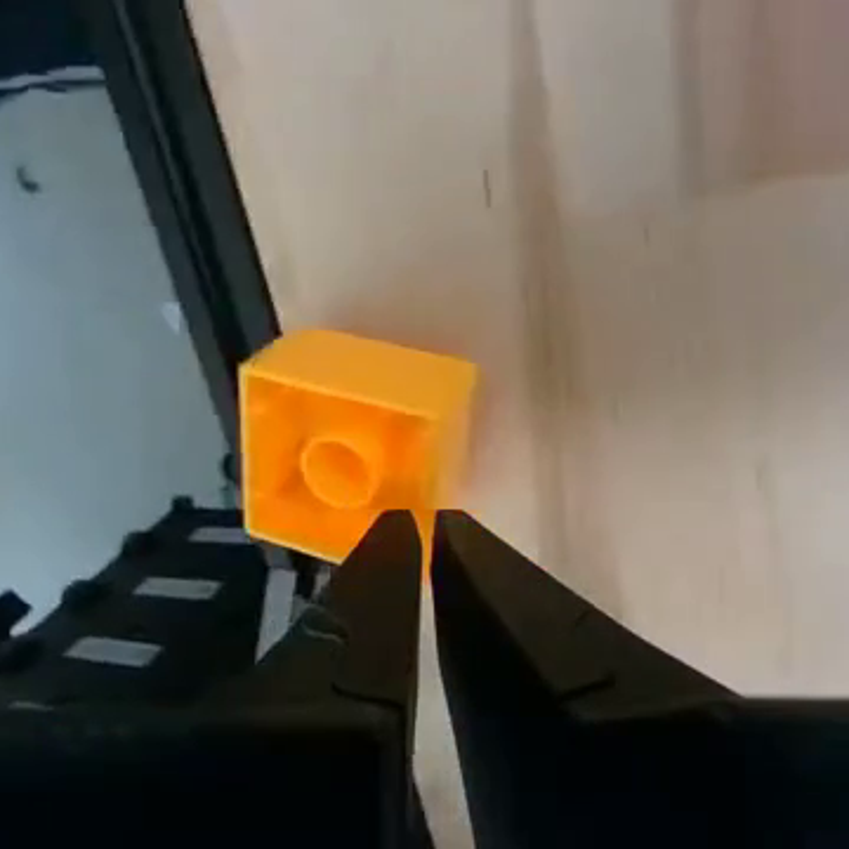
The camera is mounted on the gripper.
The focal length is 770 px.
### Teleop here, how wide is the small yellow block so I can set the jaws?
[A] 1.8 centimeters
[B] 0.9 centimeters
[C] 3.5 centimeters
C

